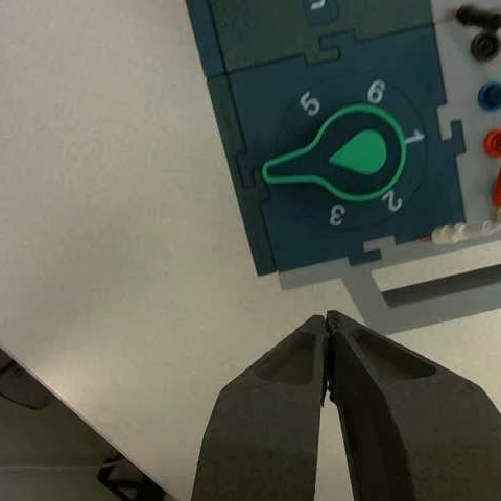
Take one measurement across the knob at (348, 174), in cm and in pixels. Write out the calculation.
True size ~ 3.8 cm
Opposite edges: (317, 131), (367, 200)
Size in pixels = sqrt((367 - 317)**2 + (200 - 131)**2) = 85 px
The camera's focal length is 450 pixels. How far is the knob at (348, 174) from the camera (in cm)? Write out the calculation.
Distance = focal length * true size / size in pixels = 450 * 3.8 / 85 = 20.1 cm
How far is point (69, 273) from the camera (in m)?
0.315
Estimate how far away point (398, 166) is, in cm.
19.9
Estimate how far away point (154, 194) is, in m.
0.305
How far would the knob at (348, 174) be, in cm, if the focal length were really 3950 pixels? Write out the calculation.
Distance = focal length * true size / size in pixels = 3950 * 3.8 / 85 = 176.6 cm
